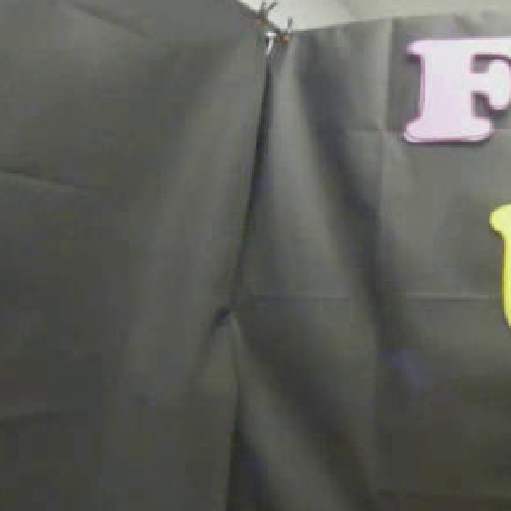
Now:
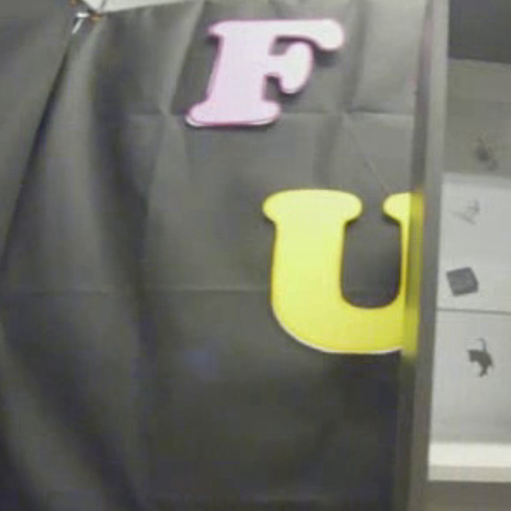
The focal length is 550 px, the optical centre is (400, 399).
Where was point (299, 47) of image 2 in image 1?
[498, 65]
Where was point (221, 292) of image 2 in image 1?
[454, 299]
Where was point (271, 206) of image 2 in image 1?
[498, 218]
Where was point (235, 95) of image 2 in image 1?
[446, 112]
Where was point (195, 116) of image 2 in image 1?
[411, 132]
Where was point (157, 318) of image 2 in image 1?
[396, 323]
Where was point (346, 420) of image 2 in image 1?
out of view
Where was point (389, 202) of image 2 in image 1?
out of view
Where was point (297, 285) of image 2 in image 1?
out of view
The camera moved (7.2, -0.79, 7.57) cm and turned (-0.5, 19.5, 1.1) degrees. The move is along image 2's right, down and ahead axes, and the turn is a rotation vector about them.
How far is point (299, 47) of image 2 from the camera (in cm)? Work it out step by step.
Match in image 1: (498, 65)
Lens distortion: too large to triangulate
Estimated depth: about 93.3 cm
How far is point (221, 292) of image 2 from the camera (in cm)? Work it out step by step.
Match in image 1: (454, 299)
Lens distortion: too large to triangulate
Estimated depth: about 91.3 cm
